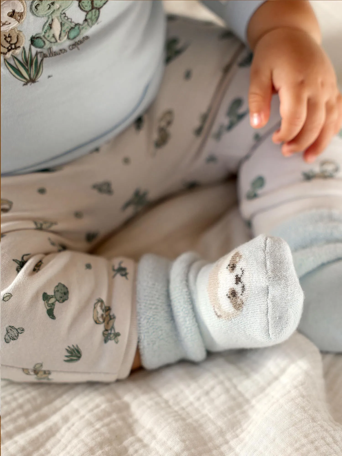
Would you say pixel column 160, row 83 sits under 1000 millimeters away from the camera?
yes

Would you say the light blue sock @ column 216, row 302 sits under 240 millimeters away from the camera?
no

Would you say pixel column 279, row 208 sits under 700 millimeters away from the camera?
yes

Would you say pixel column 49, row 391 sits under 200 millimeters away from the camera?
no

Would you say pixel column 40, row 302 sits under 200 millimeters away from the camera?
no

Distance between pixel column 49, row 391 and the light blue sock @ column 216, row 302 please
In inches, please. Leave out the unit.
4.4

